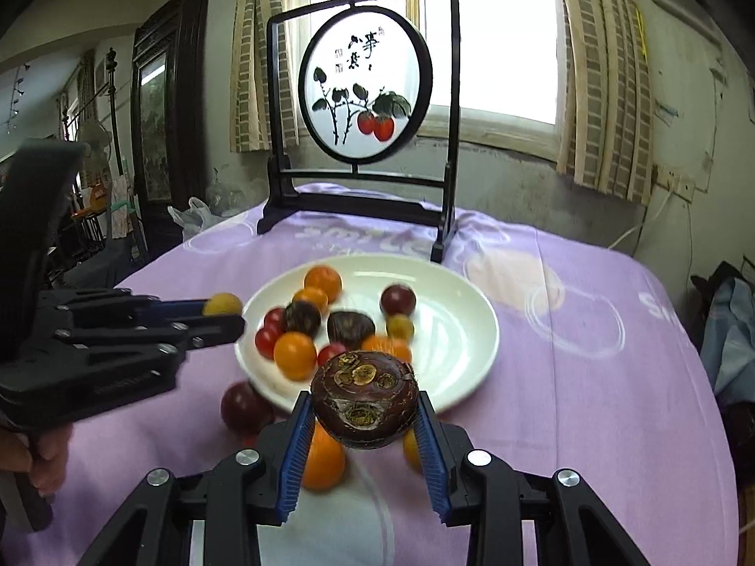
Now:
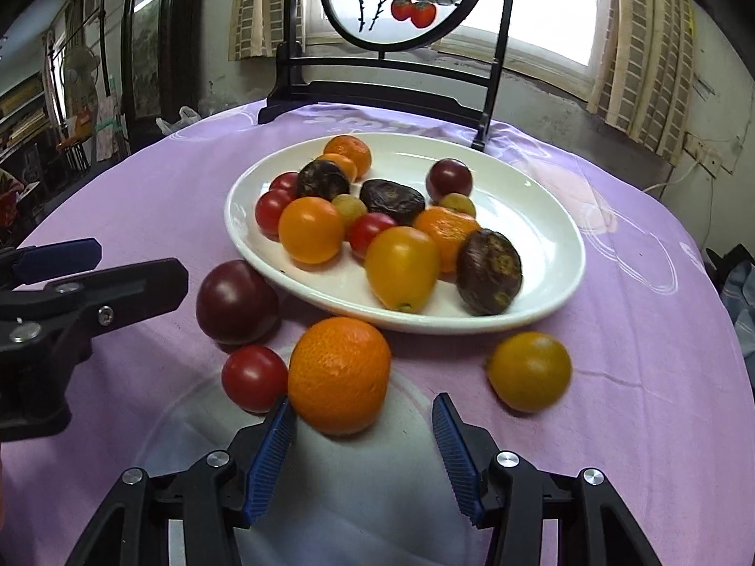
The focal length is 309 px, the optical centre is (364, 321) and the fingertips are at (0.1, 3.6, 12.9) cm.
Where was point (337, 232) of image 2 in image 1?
[308, 359]
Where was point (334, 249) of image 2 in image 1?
[307, 370]
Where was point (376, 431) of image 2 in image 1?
[343, 487]
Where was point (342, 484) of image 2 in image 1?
[323, 523]
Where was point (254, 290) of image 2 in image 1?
[256, 402]
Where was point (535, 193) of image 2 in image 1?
[467, 299]
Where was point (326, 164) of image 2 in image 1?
[301, 303]
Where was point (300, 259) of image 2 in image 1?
[288, 375]
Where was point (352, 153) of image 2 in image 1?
[324, 284]
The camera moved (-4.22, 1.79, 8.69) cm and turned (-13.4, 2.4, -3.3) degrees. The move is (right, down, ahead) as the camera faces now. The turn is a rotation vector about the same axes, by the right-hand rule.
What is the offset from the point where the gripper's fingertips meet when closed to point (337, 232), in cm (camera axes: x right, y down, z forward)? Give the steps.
Match in image 1: (308, 359)
Lens distortion: too large to triangulate
Estimated depth: about 16.0 cm
Right of the camera: about -1.4 cm
Down from the camera: about -4.8 cm
Offset = (right, down, depth) - fingertips = (-1.4, -4.8, 16.0) - (0.1, 3.6, 12.9) = (-1.5, -8.4, 3.1) cm
Between the fingers? no
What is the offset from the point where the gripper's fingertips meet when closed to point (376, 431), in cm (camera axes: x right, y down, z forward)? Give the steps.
Match in image 1: (343, 487)
Lens distortion: too large to triangulate
Estimated depth: about 12.6 cm
Right of the camera: about 0.5 cm
Down from the camera: about 4.7 cm
Offset = (right, down, depth) - fingertips = (0.5, 4.7, 12.6) - (0.1, 3.6, 12.9) = (0.4, 1.1, -0.3) cm
Between the fingers? yes
